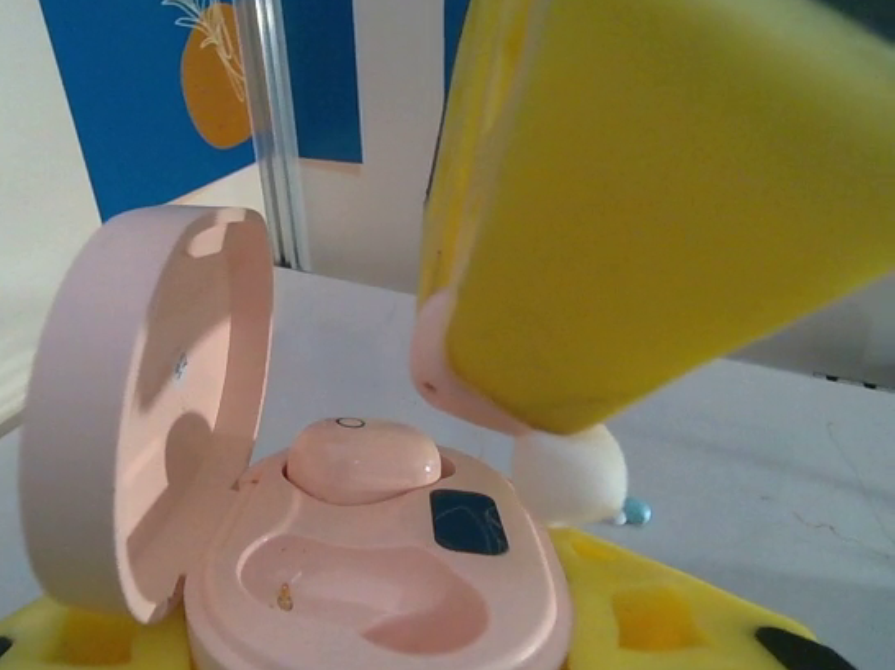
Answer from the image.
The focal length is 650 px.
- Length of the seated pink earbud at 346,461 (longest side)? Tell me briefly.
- Probably 20 mm.
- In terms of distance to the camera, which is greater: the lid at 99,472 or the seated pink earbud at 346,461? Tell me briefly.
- The seated pink earbud.
